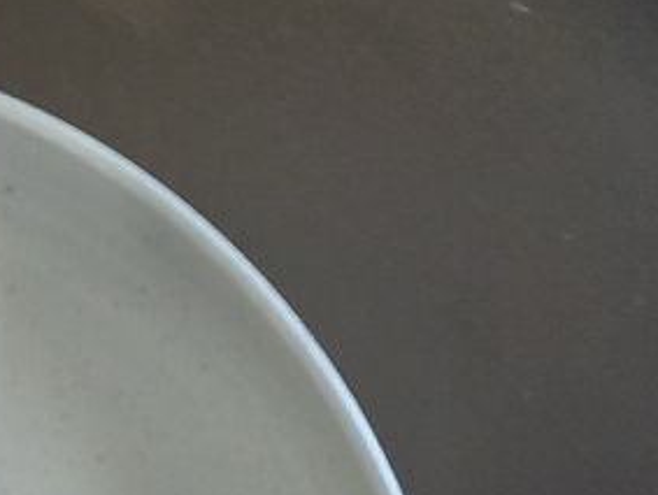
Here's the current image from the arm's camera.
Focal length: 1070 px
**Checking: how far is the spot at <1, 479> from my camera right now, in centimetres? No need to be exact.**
Estimated at 18 cm.

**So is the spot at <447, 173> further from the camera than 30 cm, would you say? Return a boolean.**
false

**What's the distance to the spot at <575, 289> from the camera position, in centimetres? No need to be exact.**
Around 17 cm.

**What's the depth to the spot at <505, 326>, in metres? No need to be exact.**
0.17 m.

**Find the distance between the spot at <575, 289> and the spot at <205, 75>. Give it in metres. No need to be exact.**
I'd say 0.07 m.

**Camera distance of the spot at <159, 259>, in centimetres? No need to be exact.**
Roughly 16 cm.

